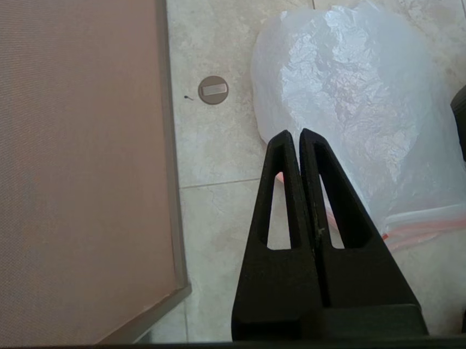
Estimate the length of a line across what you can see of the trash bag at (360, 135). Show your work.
True size ~ 41.7 cm
Opposite edges: (326, 10), (392, 247)
Size in the image = sqrt((392 - 326)**2 + (247 - 10)**2) = 246 px
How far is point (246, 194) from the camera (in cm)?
65.4
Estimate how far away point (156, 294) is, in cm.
48.9
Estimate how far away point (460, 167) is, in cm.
62.6
